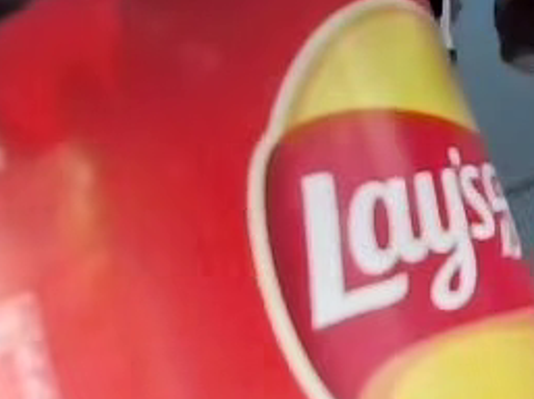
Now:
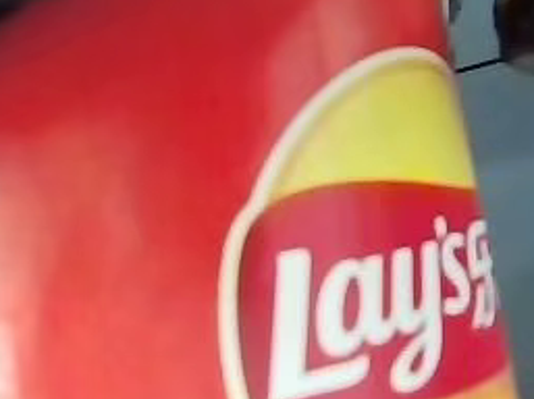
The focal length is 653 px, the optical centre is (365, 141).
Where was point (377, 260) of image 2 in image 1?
moved
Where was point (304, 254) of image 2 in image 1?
moved
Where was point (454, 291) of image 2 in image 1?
on the gripper
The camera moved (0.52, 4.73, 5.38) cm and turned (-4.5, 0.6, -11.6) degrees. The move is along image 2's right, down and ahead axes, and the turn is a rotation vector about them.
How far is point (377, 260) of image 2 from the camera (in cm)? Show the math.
Match in image 1: it moved, so can't triangulate
Depth by eye ≈ 6.9 cm
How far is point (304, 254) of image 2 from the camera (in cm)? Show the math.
Match in image 1: it moved, so can't triangulate
Depth by eye ≈ 6.6 cm
